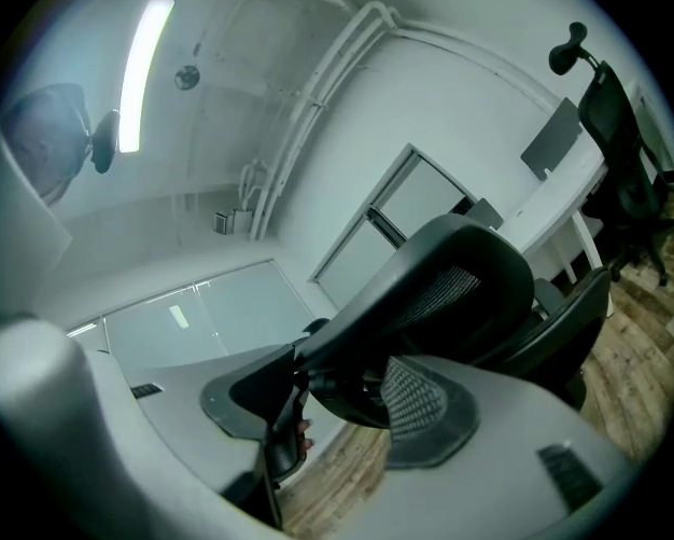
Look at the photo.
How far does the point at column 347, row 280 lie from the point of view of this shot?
roughly 211.9 cm
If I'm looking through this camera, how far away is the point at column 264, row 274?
roughly 215.6 cm
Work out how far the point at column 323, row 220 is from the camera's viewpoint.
roughly 190.8 cm
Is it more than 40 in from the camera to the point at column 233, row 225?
yes
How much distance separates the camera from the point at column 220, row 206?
roughly 231.6 cm
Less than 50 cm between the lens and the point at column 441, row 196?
no
